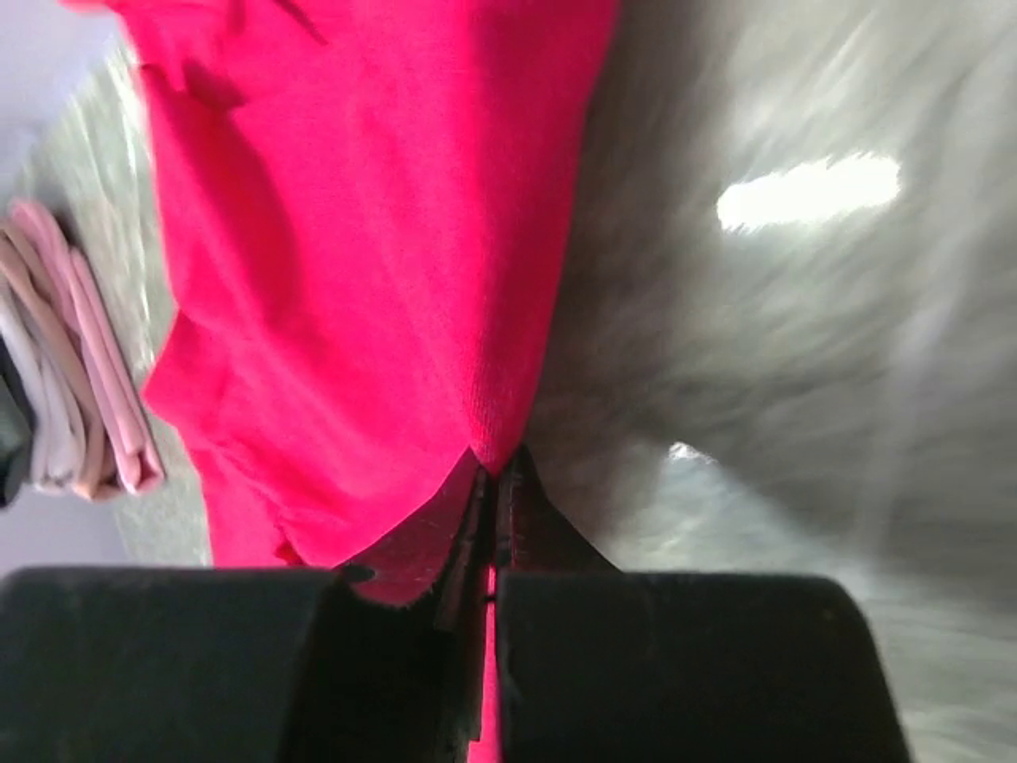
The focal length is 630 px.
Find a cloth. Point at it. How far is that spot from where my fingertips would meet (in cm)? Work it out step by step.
Where the fingertips would meet: pixel (498, 456), depth ≈ 14.9 cm
Cloth: pixel (80, 302), depth ≈ 41.4 cm
Ahead = object depth − fingertip depth = 41.4 − 14.9 = 26.5 cm
Right of the fingertips ≈ -28.9 cm
Down from the fingertips ≈ -6.9 cm
Total distance = √(ahead² + right² + down²) = √(26.5² + (-28.9)² + (-6.9)²) = 39.8 cm
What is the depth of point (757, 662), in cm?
3.1
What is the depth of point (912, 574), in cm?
11.9
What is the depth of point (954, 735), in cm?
12.3
